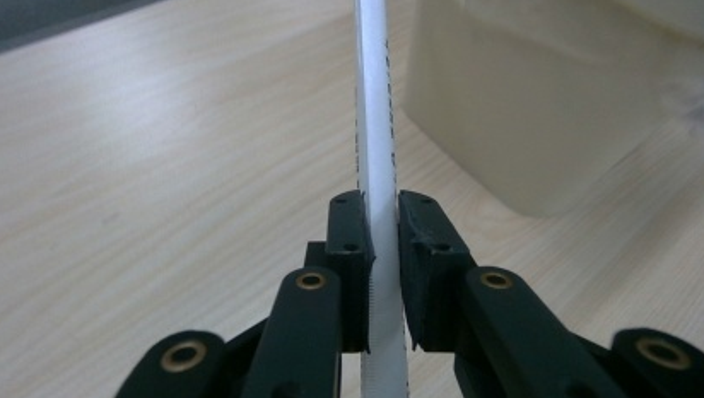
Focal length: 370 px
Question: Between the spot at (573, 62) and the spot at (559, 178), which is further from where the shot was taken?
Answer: spot at (559, 178)

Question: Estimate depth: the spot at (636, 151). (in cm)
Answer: 27.0

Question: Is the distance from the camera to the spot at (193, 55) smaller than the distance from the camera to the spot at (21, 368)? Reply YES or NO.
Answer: NO.

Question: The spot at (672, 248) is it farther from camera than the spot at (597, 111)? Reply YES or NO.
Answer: YES.

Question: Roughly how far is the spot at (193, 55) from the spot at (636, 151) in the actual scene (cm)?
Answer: 35.1

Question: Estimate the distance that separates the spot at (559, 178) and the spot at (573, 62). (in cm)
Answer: 7.0

